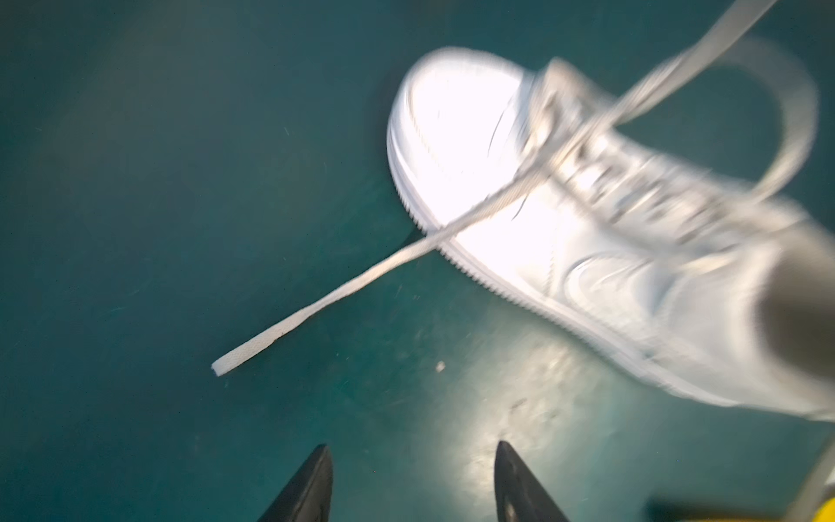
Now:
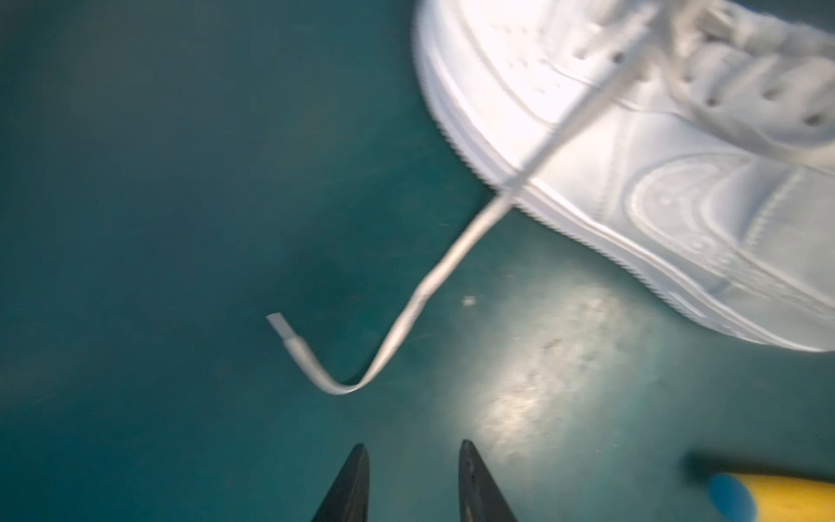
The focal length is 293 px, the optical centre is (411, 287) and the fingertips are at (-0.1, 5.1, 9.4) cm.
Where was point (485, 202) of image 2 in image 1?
[451, 278]
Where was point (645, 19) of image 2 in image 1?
[563, 146]
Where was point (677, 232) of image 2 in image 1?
[607, 311]
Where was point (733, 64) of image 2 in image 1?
[632, 186]
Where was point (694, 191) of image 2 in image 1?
[615, 281]
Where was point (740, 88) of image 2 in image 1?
[636, 207]
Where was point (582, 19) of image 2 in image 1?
[515, 144]
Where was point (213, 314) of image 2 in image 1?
[193, 385]
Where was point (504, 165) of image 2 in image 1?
[465, 250]
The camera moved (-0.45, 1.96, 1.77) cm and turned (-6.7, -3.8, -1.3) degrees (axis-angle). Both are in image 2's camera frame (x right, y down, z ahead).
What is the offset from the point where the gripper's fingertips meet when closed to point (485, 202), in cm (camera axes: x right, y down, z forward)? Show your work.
Same point in image 1: (451, 278)
Lens distortion: small, but non-square pixels can throw off triangulation
Estimated depth ≈ 18.7 cm
Right of the camera ≈ 4.8 cm
Down from the camera ≈ -5.1 cm
From the fingertips = (right, down, depth) − fingertips = (4.8, -5.1, 18.7) − (-0.1, 5.1, 9.4) = (4.9, -10.2, 9.3) cm
Between the fingers? no
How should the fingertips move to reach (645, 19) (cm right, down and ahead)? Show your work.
Same point in image 1: (563, 146)
Lens distortion: small, but non-square pixels can throw off triangulation
Estimated depth ≈ 11.0 cm
Right of the camera ≈ 8.8 cm
Down from the camera ≈ -9.4 cm
From the fingertips = (right, down, depth) − fingertips = (8.8, -9.4, 11.0) − (-0.1, 5.1, 9.4) = (8.9, -14.5, 1.6) cm
Between the fingers? no
